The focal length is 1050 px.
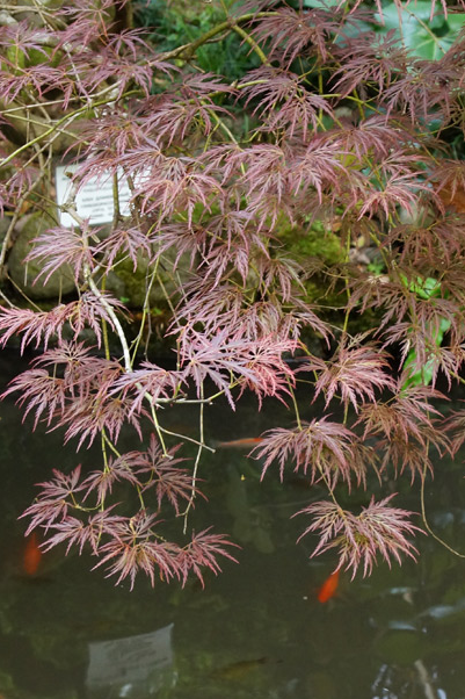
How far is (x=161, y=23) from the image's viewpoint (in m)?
4.27

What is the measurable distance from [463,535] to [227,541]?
0.76 meters

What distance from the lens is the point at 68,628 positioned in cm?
247

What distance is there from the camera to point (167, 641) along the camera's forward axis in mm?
2426

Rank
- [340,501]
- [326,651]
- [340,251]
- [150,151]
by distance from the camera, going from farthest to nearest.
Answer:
[340,251] > [340,501] > [326,651] > [150,151]

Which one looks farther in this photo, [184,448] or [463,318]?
[184,448]

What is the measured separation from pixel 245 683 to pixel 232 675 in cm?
4

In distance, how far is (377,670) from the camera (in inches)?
90.2

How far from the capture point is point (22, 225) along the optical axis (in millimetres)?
4051

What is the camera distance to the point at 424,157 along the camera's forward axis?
2043mm

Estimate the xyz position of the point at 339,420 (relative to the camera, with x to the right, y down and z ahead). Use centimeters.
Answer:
(35, 24, 345)

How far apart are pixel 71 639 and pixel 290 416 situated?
1.34 metres

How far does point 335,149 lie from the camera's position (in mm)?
1822

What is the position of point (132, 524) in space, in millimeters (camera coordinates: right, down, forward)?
(-201, 353, 2108)

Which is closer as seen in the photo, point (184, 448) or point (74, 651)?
point (74, 651)

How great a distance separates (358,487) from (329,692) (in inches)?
32.0

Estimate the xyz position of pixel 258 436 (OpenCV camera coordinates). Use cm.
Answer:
(8, 28, 341)

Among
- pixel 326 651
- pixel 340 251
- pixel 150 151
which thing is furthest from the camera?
pixel 340 251

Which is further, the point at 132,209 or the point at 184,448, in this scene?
the point at 184,448

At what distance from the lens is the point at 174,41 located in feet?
14.2

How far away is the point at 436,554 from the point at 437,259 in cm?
95

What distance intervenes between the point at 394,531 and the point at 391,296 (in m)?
0.46

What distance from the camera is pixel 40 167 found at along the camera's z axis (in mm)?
2326
